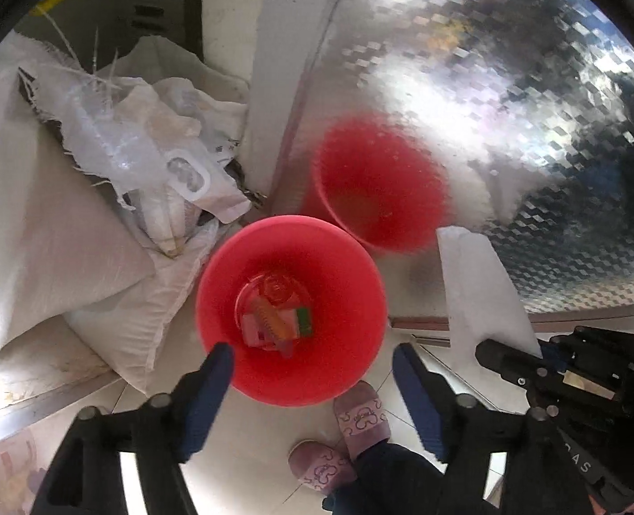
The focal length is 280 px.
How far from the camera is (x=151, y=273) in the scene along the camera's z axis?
0.327 m

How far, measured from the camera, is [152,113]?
17.6 cm

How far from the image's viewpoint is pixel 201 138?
0.816 feet

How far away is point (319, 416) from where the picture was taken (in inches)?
19.48

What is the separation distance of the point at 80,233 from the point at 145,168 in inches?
3.45

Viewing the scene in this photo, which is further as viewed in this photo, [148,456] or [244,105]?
[244,105]

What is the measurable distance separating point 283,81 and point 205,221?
0.872 ft

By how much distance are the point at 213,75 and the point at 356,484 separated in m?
0.647

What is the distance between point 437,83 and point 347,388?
11.38 inches

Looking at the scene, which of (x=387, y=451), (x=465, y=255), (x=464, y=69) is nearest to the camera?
(x=464, y=69)

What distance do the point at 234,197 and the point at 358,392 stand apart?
0.425 m

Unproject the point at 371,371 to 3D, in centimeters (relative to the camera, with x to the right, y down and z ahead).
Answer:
(11.9, 24.2, 54.0)

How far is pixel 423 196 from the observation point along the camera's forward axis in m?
0.192

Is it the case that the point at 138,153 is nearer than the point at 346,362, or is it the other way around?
the point at 138,153

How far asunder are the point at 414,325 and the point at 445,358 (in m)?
0.140

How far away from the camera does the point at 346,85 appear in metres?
0.145

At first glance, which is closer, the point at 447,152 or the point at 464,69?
the point at 464,69

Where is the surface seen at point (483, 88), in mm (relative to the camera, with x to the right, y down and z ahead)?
(81, -83, 95)

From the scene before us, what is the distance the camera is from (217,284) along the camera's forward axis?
1.020 feet

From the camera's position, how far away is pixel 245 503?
40.5cm

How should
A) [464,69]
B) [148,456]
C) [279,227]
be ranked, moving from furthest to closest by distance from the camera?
[279,227]
[464,69]
[148,456]

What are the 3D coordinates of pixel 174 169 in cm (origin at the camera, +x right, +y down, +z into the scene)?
(-14.7, -9.4, 24.6)

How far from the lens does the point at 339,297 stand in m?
0.406
